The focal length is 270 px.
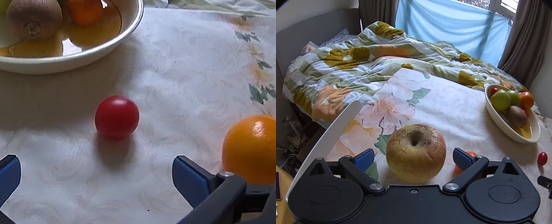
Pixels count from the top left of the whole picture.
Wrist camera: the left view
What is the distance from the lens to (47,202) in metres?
0.162

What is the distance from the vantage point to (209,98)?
24.0cm

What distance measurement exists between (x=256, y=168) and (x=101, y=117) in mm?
111

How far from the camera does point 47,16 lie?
216 mm

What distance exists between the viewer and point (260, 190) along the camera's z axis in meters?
0.088

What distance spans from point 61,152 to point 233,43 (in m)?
0.227

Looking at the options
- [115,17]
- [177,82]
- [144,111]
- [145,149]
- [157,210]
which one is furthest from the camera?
[115,17]

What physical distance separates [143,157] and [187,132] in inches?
1.68

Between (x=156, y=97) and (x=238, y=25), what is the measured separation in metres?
0.185

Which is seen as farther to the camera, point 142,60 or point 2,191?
point 142,60

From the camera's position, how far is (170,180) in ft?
0.615

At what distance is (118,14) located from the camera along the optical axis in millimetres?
281

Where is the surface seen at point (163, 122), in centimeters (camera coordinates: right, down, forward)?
(2.0, 0.8, 21.7)

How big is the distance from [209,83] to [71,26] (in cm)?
14.6

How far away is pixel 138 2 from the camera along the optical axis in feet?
0.842

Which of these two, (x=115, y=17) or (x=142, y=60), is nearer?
(x=142, y=60)

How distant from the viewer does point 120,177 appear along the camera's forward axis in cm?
18.3

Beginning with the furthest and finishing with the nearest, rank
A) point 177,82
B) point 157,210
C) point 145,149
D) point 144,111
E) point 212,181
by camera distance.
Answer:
point 177,82, point 144,111, point 145,149, point 157,210, point 212,181

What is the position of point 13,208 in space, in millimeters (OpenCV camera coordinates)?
(-77, 63, 154)

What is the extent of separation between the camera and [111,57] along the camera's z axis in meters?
0.252

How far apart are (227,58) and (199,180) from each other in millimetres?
206

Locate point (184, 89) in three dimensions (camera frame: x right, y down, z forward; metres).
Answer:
(0.042, -0.020, 0.243)

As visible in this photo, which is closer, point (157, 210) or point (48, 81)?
point (157, 210)
